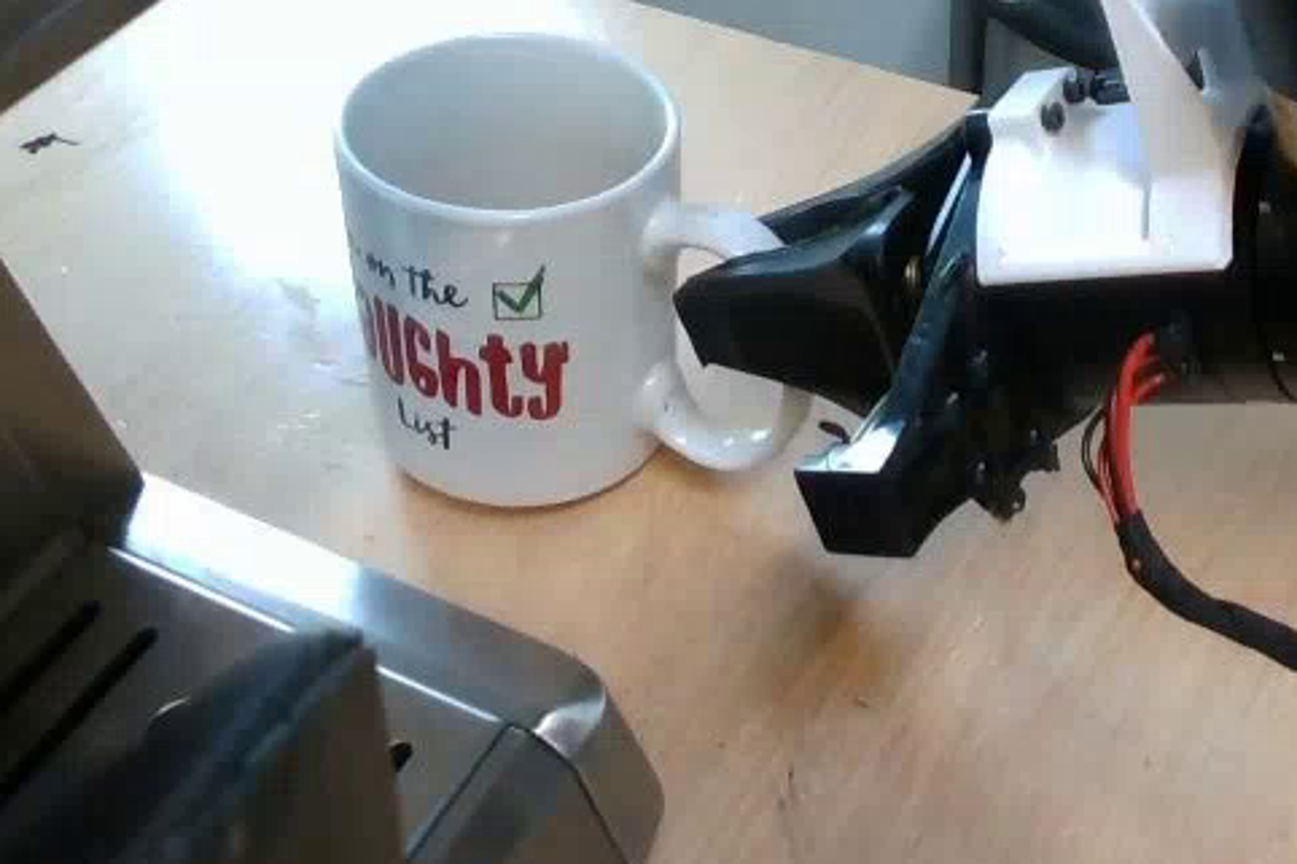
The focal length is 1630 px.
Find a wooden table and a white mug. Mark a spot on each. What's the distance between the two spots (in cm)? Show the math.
Wooden table: at (1031, 752), depth ≈ 37.5 cm
White mug: at (504, 281), depth ≈ 36.2 cm
Difference across the image ≈ 16.0 cm
Depth difference = 37.5 − 36.2 = 1.3 cm
Total distance = √(difference across the image² + depth difference²) = √(16.0² + 1.3²) = 16.1 cm
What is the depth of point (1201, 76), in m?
0.29
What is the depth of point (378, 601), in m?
0.34
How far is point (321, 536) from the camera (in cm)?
42.1
